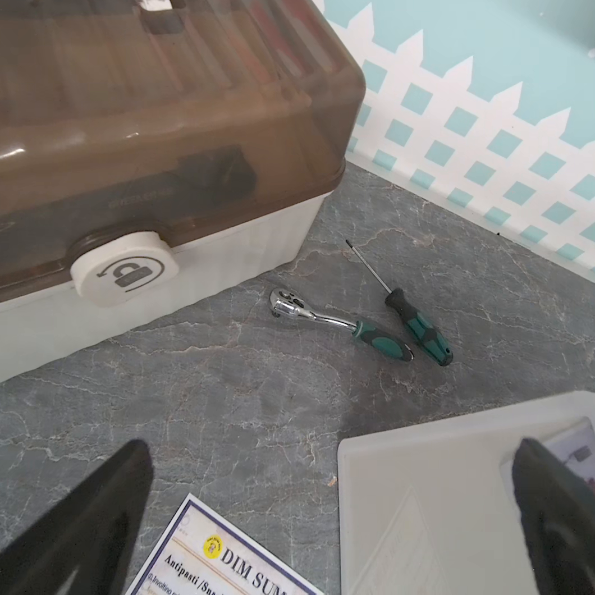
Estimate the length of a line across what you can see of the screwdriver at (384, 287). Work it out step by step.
Physical span ~ 16.2 cm
Edges: (345, 243), (450, 362)
Span in pixels = sqrt((450 - 345)**2 + (362 - 243)**2) = 159 px
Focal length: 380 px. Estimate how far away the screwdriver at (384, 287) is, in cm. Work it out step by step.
Distance from the camera = focal length * physical span / span in pixels = 380 * 16.2 / 159 = 38.7 cm
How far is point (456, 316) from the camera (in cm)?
43.0
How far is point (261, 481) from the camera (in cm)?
29.7
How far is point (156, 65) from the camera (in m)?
0.18
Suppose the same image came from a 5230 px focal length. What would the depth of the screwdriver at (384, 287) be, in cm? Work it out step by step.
Distance from the camera = focal length * physical span / span in pixels = 5230 * 16.2 / 159 = 532.9 cm
